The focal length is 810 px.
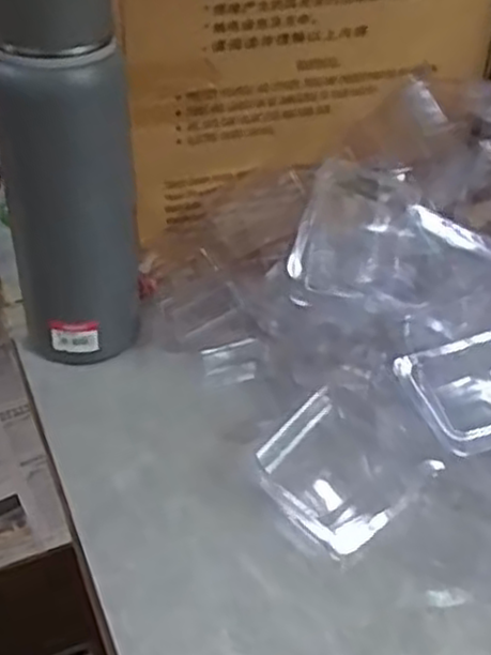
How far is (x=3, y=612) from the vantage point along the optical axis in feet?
2.949

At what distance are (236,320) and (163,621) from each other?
0.213m

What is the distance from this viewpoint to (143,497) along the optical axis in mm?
490

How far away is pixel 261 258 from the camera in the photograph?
1.971 feet

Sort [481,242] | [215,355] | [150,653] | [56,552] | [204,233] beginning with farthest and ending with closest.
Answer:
1. [56,552]
2. [204,233]
3. [215,355]
4. [481,242]
5. [150,653]

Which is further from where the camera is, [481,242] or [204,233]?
[204,233]

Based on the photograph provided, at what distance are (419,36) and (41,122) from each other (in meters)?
0.289

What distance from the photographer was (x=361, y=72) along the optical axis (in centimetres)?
60.2

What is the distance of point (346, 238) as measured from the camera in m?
0.551

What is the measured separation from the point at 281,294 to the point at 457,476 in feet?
0.539

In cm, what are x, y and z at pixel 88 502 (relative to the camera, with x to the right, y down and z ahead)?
(-9.6, 10.7, 48.6)

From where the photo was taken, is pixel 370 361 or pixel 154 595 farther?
pixel 370 361

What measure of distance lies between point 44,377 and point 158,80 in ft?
0.736

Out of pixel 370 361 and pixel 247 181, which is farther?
pixel 247 181

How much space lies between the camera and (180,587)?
1.449 ft

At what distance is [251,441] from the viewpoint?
0.516 meters

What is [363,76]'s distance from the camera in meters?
0.605

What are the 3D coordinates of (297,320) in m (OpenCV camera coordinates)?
(0.035, -0.005, 0.556)

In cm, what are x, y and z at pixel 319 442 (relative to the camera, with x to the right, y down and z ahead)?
(4.8, 7.6, 53.4)

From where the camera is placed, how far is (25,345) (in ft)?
1.939

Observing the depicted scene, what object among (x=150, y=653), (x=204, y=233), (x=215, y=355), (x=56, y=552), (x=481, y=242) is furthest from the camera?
(x=56, y=552)

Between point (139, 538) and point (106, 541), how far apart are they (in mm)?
20

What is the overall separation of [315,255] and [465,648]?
0.861 feet
